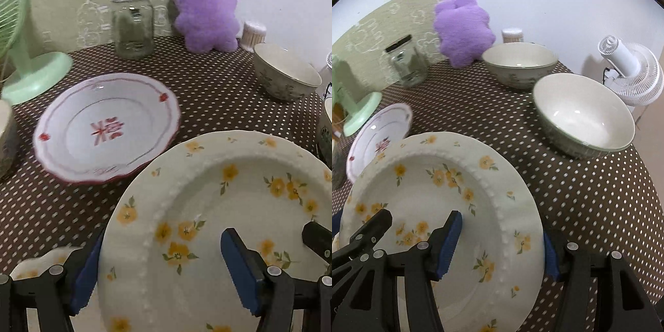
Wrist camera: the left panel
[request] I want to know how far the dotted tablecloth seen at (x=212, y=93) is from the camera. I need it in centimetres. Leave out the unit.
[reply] 28.6
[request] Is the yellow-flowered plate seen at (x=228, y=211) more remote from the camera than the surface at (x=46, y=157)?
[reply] no
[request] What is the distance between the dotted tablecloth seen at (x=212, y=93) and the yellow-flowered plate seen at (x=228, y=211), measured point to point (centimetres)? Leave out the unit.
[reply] 21.0
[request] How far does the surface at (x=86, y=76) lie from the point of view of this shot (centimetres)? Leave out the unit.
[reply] 31.1
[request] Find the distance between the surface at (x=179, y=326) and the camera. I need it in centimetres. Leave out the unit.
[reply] 8.7
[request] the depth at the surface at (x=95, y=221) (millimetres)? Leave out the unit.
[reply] 181
